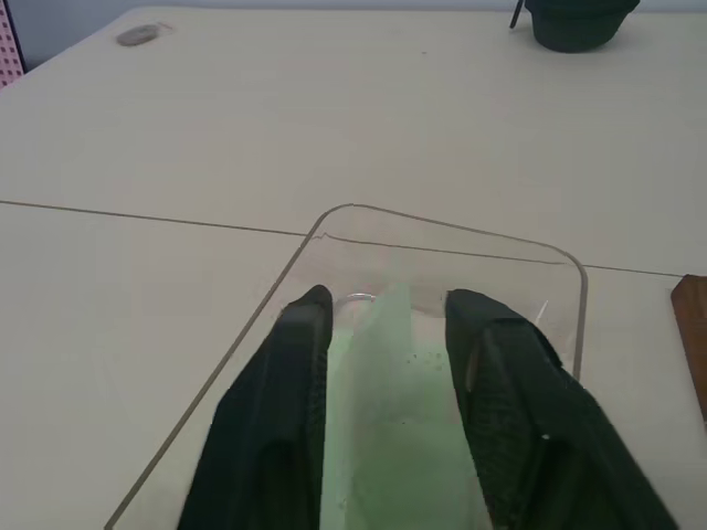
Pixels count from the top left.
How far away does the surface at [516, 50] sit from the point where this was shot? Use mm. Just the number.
421
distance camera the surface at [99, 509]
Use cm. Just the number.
14.5
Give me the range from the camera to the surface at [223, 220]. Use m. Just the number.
0.262
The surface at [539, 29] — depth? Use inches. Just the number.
16.0
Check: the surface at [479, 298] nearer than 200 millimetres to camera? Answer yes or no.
Yes
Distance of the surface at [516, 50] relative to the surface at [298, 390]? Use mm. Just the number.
457
